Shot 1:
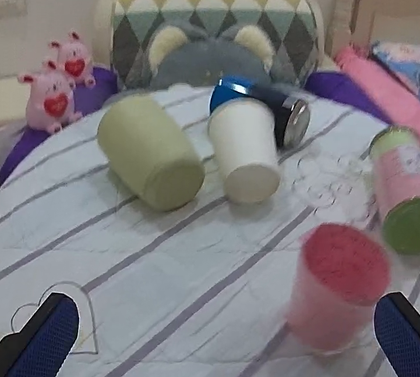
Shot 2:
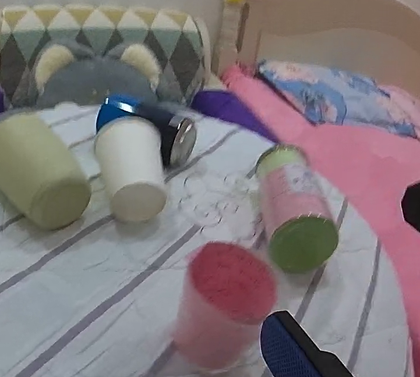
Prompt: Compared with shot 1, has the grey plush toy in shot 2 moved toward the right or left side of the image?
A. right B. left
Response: B

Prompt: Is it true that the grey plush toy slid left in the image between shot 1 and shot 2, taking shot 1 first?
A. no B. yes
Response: B

